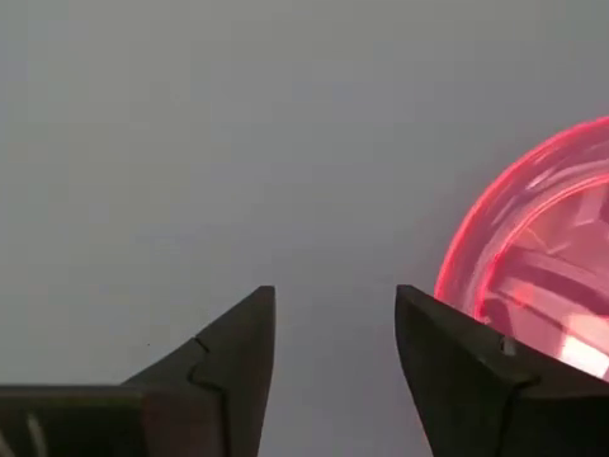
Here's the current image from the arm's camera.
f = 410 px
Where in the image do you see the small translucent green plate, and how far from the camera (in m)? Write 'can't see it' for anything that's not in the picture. can't see it
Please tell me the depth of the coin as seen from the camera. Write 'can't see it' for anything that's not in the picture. can't see it
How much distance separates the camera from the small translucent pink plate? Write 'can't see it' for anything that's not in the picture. About 0.135 meters.
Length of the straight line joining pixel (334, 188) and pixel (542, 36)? About 0.091 meters.
